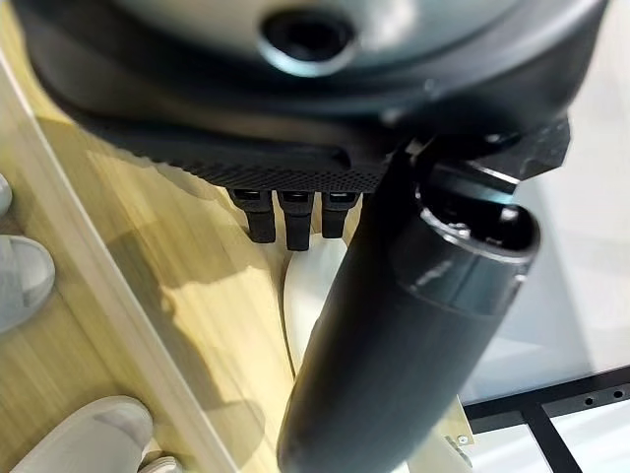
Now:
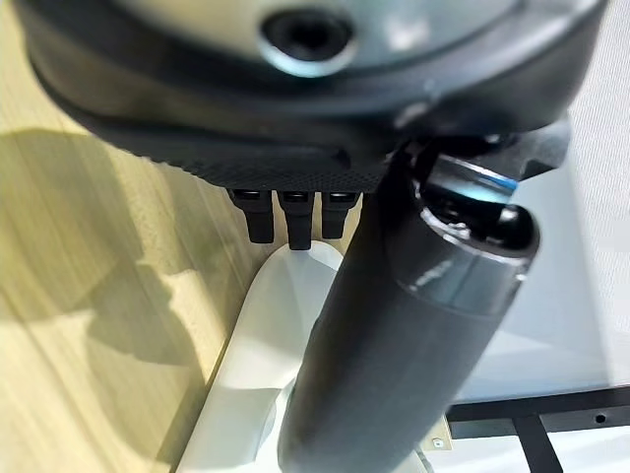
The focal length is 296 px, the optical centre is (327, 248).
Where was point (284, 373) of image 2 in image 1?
hidden
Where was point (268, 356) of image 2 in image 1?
hidden
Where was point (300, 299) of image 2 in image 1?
hidden
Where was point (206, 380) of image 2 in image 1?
hidden
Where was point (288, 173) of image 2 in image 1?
on the gripper
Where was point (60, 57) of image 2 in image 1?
on the gripper
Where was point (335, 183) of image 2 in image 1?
on the gripper
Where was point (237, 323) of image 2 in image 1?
hidden
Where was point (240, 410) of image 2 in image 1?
hidden
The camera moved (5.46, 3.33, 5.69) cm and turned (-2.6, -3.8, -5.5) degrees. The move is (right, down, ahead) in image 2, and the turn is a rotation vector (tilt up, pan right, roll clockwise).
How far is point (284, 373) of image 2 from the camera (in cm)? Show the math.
Same point in image 1: hidden, so can't triangulate
Depth ~ 15.6 cm
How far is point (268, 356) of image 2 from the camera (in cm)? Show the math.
Same point in image 1: hidden, so can't triangulate
Depth ~ 16.1 cm
